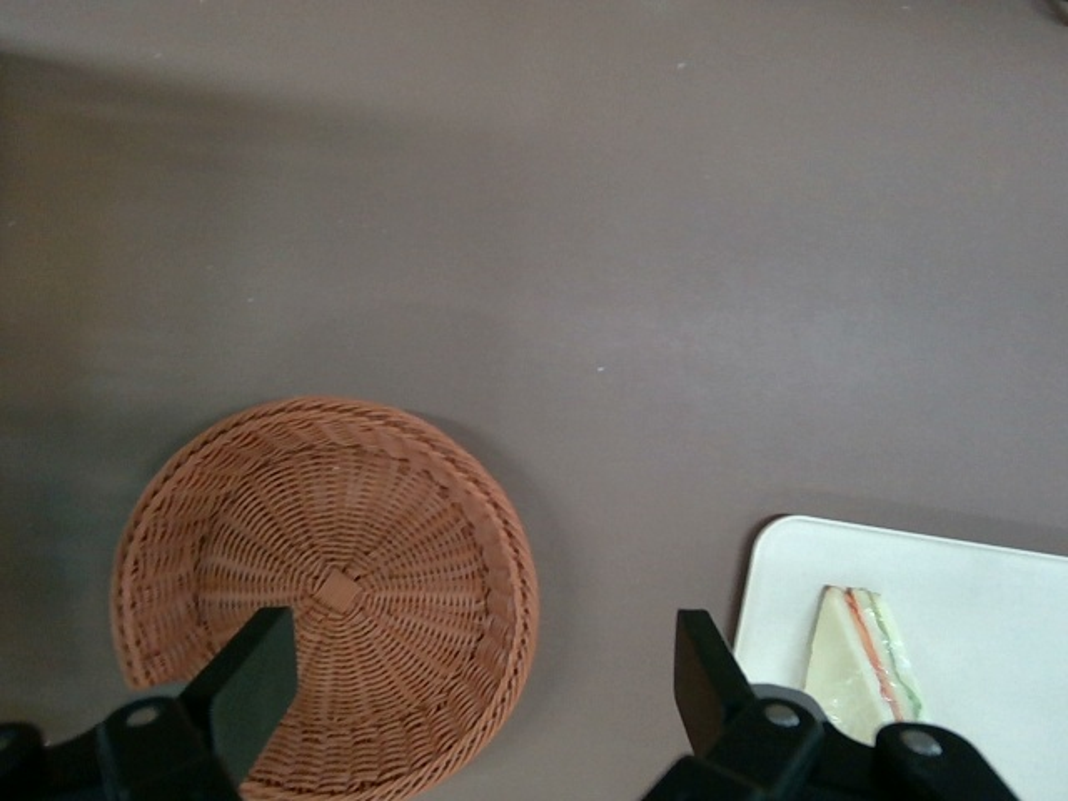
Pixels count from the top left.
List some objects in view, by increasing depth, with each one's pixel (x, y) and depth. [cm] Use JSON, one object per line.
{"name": "brown wicker basket", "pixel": [404, 568], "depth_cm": 47.7}
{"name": "white tray", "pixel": [985, 631], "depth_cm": 51.0}

